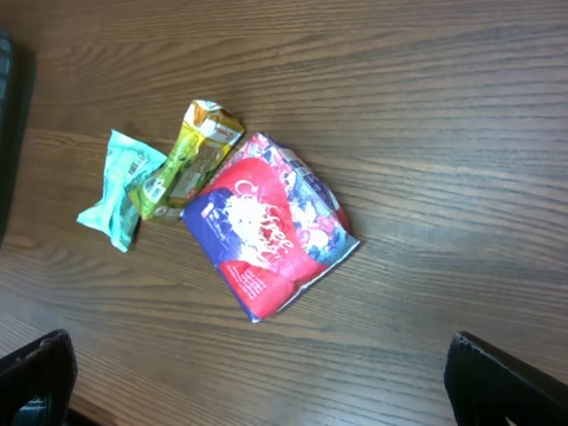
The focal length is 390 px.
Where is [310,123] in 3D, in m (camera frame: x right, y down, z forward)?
(0.026, -0.090, 0.387)

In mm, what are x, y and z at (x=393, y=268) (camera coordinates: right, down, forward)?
(97, 49, 351)

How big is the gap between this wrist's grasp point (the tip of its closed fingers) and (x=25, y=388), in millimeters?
50

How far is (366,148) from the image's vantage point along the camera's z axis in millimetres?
365

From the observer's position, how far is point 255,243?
329 millimetres

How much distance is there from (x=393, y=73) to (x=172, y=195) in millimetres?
245

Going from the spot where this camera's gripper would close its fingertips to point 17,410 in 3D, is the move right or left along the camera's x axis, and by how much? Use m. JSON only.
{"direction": "left", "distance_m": 0.046}

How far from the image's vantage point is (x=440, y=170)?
0.34 metres

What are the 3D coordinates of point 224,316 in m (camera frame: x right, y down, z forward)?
(-0.065, 0.112, 0.412)

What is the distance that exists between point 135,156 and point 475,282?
369mm

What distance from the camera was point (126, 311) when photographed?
464 mm

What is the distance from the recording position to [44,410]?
0.261 feet

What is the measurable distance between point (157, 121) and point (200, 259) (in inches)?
7.03

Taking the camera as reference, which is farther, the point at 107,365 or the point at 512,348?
the point at 107,365

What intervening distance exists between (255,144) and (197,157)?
7.1 cm

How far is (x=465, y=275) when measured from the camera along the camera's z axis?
0.33 metres

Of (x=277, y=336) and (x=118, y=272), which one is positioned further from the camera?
(x=118, y=272)

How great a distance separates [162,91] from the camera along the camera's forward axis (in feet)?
1.51

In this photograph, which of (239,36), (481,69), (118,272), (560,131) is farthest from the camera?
(118,272)

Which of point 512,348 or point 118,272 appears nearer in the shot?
point 512,348

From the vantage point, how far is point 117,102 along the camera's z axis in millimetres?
487

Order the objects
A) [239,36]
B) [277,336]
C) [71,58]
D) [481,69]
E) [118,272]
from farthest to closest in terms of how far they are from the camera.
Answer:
[71,58] > [118,272] > [239,36] > [277,336] > [481,69]

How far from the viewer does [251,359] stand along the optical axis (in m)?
0.40

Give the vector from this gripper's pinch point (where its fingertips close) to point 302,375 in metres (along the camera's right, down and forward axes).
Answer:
(0.024, 0.125, 0.282)

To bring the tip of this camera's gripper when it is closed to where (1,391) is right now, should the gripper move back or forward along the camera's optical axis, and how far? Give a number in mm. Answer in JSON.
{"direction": "back", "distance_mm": 29}

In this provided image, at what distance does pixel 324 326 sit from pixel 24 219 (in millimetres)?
472

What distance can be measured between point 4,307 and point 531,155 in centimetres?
69.4
